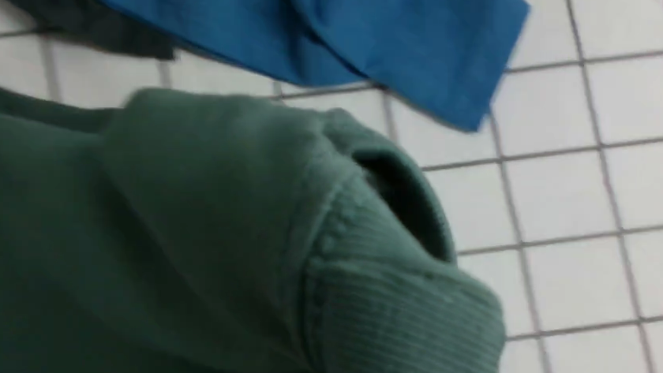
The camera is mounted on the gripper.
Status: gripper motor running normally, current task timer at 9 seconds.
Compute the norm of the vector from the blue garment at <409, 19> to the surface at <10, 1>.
16.5 cm
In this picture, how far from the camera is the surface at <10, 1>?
31.1 cm
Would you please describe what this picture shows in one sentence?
A green piece of clothing with a ribbed edge fills the foreground, with blue cloth and a bit of dark cloth behind it on a white surface marked with a grid of lines.
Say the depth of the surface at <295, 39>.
30.7 cm
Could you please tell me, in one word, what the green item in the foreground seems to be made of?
Fabric
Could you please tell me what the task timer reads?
9 seconds
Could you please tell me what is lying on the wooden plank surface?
The surface isn't wooden planks; it is white with a grid of dark lines, and pieces of cloth are lying on it.
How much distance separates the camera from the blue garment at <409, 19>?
31.2 cm
